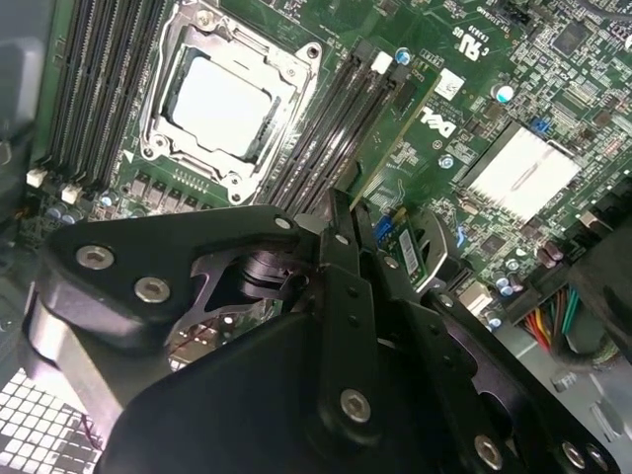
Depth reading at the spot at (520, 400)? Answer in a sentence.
Seen from the camera, the spot at (520, 400) lies at a depth of 94 millimetres.

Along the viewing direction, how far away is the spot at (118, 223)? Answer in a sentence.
The camera sees the spot at (118, 223) at a depth of 84 millimetres.

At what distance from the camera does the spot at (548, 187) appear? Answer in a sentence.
The depth at the spot at (548, 187) is 210 millimetres.

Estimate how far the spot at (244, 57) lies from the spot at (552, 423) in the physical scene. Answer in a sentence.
Taking depth into account, the spot at (552, 423) and the spot at (244, 57) are 187 millimetres apart.

